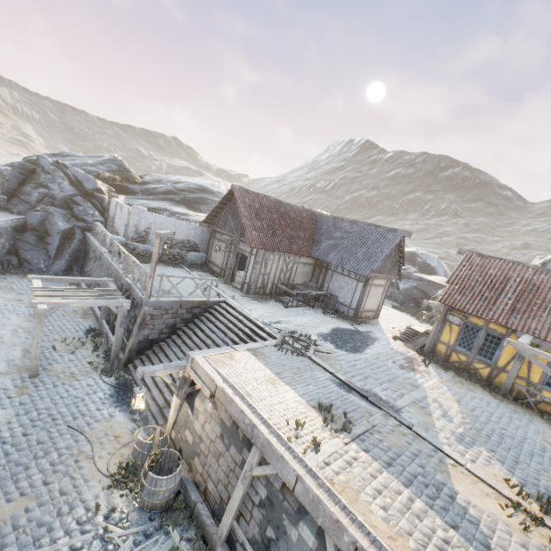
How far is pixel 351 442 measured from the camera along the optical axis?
7.11m

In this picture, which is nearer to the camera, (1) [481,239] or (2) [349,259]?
(2) [349,259]

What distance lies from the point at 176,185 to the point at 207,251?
1605cm

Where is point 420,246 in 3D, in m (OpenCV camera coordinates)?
(34.25, -6.89, 67.32)

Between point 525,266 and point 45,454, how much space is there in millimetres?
20314

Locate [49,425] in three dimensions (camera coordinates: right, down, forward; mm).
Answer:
(-7166, 4758, 9073)

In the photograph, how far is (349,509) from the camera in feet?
17.2

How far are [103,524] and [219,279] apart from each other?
1326cm

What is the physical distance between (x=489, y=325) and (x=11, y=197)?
3340 centimetres

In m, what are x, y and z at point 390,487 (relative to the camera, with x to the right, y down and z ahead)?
(2.47, 4.52, 6.09)

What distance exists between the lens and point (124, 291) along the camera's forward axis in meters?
14.3

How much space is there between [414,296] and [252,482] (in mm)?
24587

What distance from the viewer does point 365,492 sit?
5.79 m

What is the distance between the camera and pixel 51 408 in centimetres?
970

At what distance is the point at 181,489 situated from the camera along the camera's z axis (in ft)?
26.7

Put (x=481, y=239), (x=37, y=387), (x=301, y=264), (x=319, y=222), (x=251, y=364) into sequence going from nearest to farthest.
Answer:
(x=251, y=364)
(x=37, y=387)
(x=301, y=264)
(x=319, y=222)
(x=481, y=239)

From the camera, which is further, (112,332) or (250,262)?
(250,262)

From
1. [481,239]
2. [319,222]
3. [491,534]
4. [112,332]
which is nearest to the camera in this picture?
[491,534]

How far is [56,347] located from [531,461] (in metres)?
18.1

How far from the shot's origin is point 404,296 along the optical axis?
2726 centimetres

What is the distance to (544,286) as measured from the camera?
12929mm

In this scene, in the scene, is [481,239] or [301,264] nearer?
[301,264]

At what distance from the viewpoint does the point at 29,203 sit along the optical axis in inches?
854
